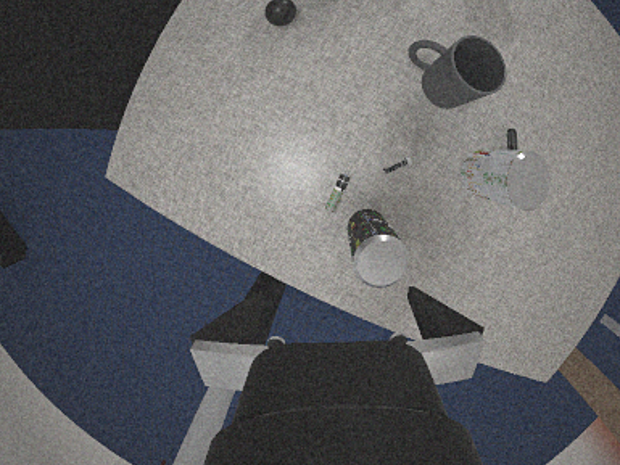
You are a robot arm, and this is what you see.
the can at pixel (x=376, y=250) vs the battery at pixel (x=337, y=193) closest: The can.
Distance (the ball at pixel (x=281, y=12), the spot at pixel (x=177, y=285)): 48.3 in.
camera-to-mug at pixel (x=471, y=66) distance: 10.1 in.
depth separation the ball at pixel (x=281, y=12) to the spot at pixel (x=182, y=411): 48.8 in.
camera proximity the spot at pixel (x=119, y=50) vs the spot at pixel (x=134, y=190): The spot at pixel (x=134, y=190).
